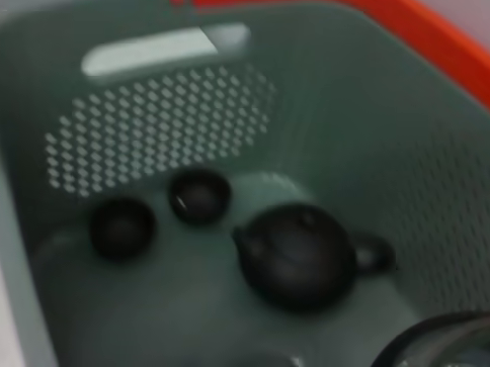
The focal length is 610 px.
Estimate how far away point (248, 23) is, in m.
0.400
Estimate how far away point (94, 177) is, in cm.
43.1
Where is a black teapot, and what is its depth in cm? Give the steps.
Pixel: (298, 257)
Opposite edges: (284, 205), (339, 298)
Span in pixels = √((339 - 284)² + (298 - 205)²) = 108 px
Physical span ≈ 7.2 cm
Distance = focal length · physical span / span in pixels = 610 · 7.2 / 108 = 40.7 cm
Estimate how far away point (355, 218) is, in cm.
47.5
